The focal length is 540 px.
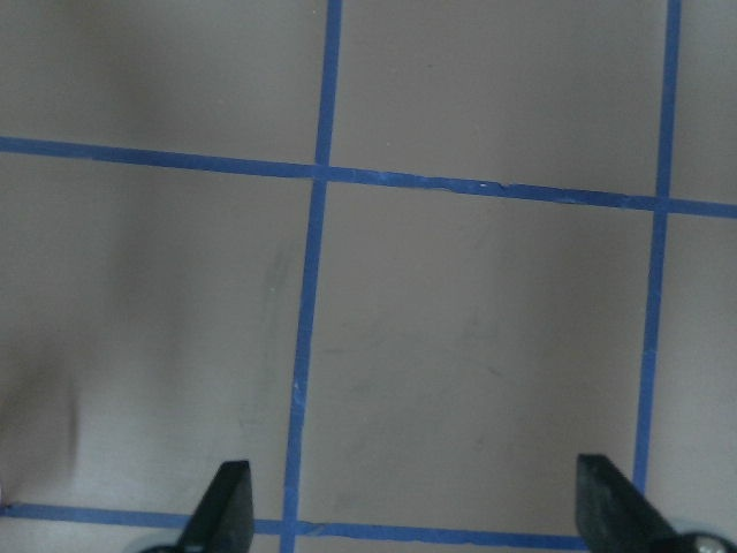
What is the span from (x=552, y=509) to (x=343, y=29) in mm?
358

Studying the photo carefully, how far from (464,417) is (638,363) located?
0.127 metres

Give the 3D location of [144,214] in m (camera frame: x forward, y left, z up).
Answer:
(0.354, 0.150, 0.041)

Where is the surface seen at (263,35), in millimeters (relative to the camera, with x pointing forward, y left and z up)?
(360, 72, 162)

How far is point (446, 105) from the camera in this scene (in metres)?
0.366

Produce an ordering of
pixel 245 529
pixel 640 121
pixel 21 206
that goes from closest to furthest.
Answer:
pixel 245 529
pixel 21 206
pixel 640 121

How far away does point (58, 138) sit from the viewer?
352 mm

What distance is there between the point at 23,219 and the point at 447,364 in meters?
0.297

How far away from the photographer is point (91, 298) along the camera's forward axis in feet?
1.155

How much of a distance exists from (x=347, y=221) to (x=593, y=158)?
0.176 m

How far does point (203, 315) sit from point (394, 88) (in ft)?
0.655

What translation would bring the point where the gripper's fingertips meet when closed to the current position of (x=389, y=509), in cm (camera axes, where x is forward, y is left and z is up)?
(20.2, -0.1, -10.0)

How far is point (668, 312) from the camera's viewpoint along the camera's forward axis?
1.224 ft

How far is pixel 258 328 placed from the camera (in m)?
0.358

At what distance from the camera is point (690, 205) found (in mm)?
374

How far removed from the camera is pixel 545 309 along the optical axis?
1.208 ft

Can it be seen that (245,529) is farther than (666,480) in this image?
No

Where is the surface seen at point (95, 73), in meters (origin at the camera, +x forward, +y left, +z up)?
(0.354, 0.183, 0.135)

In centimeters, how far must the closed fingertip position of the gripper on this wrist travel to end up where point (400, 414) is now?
20.5

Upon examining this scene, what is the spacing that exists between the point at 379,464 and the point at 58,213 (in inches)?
10.65

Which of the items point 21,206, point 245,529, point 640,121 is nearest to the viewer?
point 245,529

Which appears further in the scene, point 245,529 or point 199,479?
point 199,479

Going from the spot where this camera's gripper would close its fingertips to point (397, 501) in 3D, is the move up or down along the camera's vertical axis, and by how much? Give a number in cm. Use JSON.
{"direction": "down", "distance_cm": 9.5}

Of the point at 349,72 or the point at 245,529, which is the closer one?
the point at 245,529

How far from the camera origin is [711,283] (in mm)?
375

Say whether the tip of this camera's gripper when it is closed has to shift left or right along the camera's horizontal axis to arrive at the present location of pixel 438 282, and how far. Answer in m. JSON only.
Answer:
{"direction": "right", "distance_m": 0.034}

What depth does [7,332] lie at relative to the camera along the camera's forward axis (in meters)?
0.349
